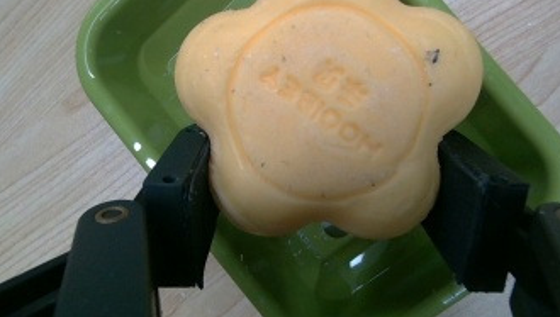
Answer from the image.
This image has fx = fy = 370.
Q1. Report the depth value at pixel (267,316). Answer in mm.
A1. About 104 millimeters from the camera.

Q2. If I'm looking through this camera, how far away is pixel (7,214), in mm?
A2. Its depth is about 158 millimeters.

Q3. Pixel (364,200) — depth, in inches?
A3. Close to 2.8 inches.

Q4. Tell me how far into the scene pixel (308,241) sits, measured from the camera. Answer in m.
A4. Close to 0.134 meters.

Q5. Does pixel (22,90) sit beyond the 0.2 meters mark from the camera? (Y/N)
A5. N

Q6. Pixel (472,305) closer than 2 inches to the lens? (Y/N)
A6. N

